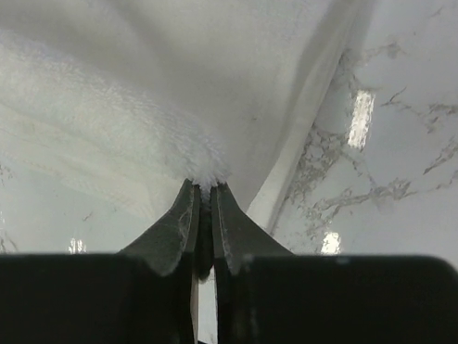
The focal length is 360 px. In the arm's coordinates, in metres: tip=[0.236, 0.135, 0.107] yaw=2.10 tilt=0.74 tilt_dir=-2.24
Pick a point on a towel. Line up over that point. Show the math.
Towel: pixel (133, 54)
Where the gripper would land: (246, 149)
Offset right in the picture ≈ -0.073 m
Offset up in the picture ≈ 0.057 m
Picture right, in the arm's axes = (cos(yaw), sin(yaw)) = (cos(2.10), sin(2.10)) = (-0.505, 0.863)
Picture up, in the arm's axes = (-sin(yaw), cos(yaw)) = (-0.863, -0.505)
Move = offset right × picture right + offset up × picture up = -0.073 × (-0.505, 0.863) + 0.057 × (-0.863, -0.505) = (-0.012, -0.092) m
New position = tip + move = (0.236, 0.135) + (-0.012, -0.092) = (0.224, 0.043) m
Distance to move = √((-0.012)² + (-0.092)²) = 0.093 m
Lined up before moving (within 0.02 m)? 0.093 ≥ 0.02, so no
